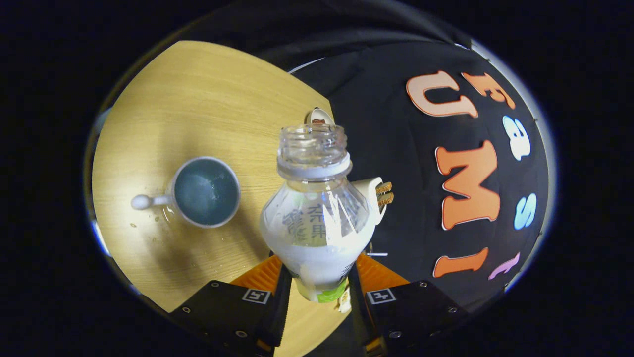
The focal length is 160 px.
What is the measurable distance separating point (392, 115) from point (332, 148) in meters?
0.66

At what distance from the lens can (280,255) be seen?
0.260 ft

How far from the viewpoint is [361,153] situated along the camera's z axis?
64.9 cm

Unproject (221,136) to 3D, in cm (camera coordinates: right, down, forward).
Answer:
(-18.3, -10.3, 24.5)

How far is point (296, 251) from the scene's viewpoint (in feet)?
0.23

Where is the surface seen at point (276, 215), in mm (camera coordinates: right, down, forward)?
(-23, 18, 79)

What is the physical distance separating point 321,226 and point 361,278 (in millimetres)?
59

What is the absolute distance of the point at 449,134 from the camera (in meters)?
0.45

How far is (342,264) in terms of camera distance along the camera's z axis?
79 mm

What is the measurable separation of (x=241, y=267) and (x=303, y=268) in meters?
0.23

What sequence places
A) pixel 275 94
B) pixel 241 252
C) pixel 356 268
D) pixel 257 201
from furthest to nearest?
pixel 275 94 → pixel 257 201 → pixel 241 252 → pixel 356 268

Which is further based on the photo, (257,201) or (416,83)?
(416,83)

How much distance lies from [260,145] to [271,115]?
0.11 meters

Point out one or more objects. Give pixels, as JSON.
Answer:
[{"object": "pale wooden tabletop", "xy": [198, 99]}, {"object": "white cup", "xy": [205, 192]}, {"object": "clear plastic bottle", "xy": [317, 218]}]

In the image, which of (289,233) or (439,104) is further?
(439,104)

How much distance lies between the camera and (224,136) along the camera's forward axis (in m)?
0.25

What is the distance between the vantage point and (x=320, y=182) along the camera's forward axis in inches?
2.83

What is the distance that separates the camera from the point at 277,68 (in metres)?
0.41
